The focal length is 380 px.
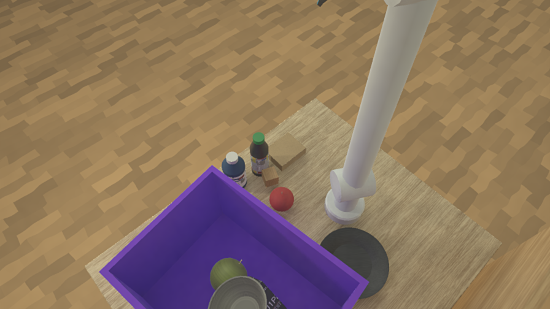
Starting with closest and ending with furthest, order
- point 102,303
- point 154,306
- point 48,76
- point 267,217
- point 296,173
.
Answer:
point 267,217
point 154,306
point 296,173
point 102,303
point 48,76

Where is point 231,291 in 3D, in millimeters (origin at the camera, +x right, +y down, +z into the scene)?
(-89, 281, 767)

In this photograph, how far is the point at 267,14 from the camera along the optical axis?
256.7cm

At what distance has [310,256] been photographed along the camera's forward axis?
767mm

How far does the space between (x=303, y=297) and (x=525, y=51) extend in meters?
2.353

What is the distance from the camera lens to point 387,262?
0.912 meters

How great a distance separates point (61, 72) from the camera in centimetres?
225.5

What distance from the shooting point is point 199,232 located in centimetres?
93.7

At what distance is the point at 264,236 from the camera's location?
89.0 cm

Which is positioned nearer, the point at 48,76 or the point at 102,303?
the point at 102,303

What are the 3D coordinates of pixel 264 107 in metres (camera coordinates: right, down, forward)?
(-0.061, -0.265, 2.114)

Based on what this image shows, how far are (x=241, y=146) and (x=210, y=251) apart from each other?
1.066 m

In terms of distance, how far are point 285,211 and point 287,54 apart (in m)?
1.571

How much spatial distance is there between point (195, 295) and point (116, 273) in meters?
0.220

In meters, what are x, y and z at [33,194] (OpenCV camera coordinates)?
(-1.163, 0.194, 1.806)

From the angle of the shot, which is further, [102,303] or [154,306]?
[102,303]

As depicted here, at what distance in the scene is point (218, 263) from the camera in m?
0.806

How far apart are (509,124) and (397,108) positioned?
0.608 metres

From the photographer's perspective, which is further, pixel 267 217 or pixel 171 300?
pixel 171 300

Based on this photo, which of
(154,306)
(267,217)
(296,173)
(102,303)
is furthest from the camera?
(102,303)

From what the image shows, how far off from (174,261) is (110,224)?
96.3 cm

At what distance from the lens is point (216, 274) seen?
0.787m

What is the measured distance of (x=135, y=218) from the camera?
5.716 feet
